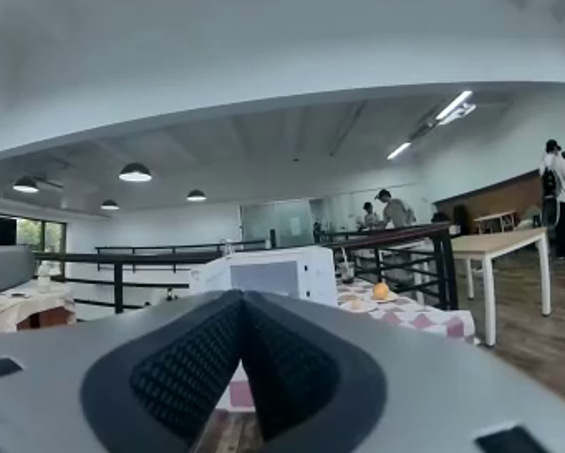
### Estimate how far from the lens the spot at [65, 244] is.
4609 millimeters.

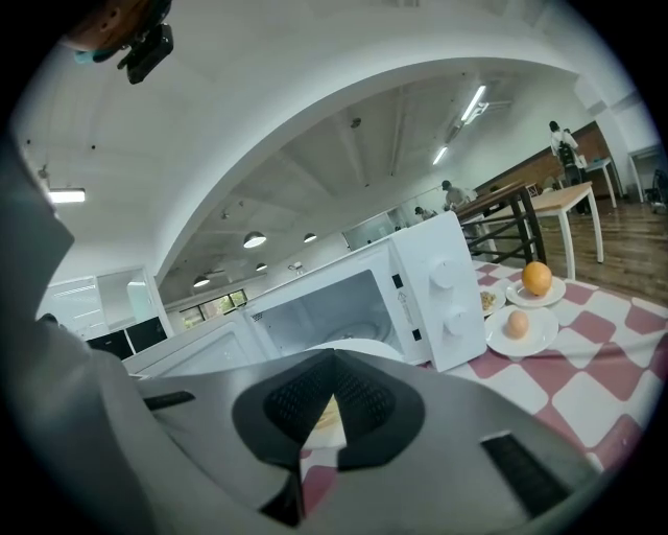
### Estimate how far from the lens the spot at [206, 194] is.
1233 millimeters.

